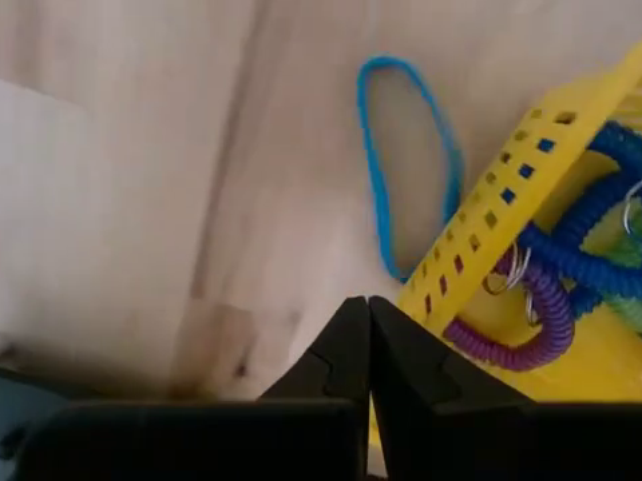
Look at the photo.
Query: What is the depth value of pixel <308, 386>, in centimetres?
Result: That's 6.3 cm.
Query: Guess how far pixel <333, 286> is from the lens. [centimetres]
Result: The camera is 16.6 cm from pixel <333, 286>.
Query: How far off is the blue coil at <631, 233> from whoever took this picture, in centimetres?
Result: About 13.9 cm.
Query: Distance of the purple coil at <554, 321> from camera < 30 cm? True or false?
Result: True
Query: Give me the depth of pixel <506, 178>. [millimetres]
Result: I'd say 115 mm.
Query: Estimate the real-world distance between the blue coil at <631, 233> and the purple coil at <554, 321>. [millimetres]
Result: Roughly 39 mm in a straight line.
